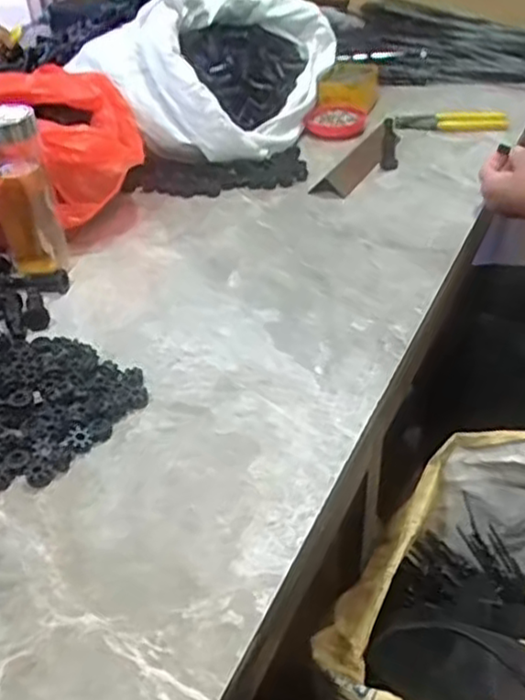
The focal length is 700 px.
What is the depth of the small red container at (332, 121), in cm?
107.7
